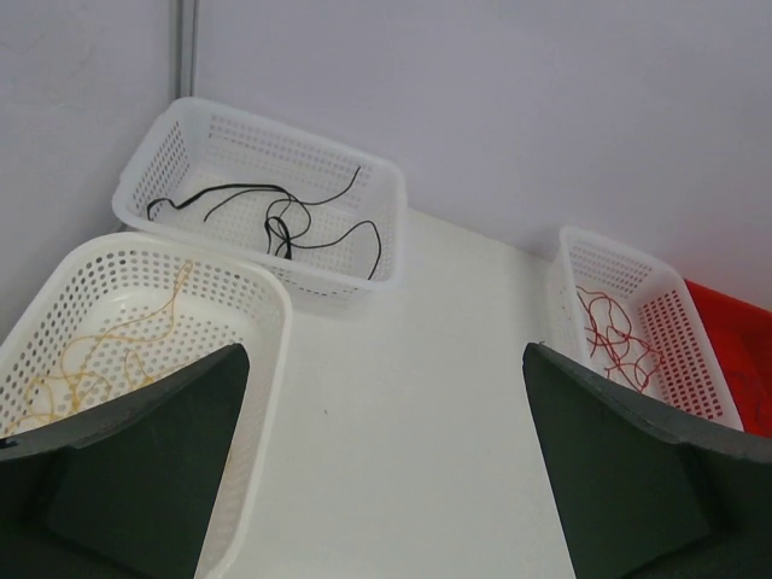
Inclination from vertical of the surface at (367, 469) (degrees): 90
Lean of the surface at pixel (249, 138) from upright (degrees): 18
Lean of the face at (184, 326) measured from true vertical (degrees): 89
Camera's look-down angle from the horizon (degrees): 47
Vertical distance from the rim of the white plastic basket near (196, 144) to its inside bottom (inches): 4
